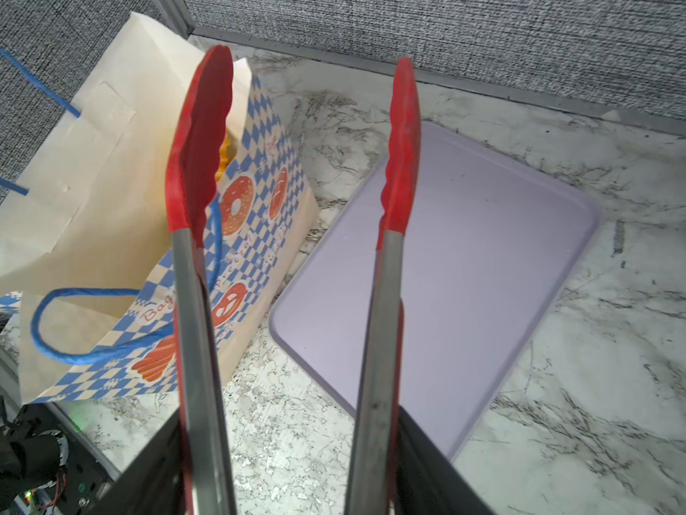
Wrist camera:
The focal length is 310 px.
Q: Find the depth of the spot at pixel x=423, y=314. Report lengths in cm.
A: It's 42 cm away.
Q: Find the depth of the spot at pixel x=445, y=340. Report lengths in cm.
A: It's 41 cm away.
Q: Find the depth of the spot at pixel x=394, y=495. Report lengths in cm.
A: It's 8 cm away.
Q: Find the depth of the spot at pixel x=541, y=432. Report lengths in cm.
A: It's 38 cm away.
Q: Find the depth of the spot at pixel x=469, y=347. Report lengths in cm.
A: It's 41 cm away.
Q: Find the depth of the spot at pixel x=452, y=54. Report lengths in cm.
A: It's 52 cm away.
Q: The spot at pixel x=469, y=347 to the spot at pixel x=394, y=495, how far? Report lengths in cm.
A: Estimated: 36 cm.
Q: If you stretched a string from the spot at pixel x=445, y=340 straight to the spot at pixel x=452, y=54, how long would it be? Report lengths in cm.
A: Close to 41 cm.
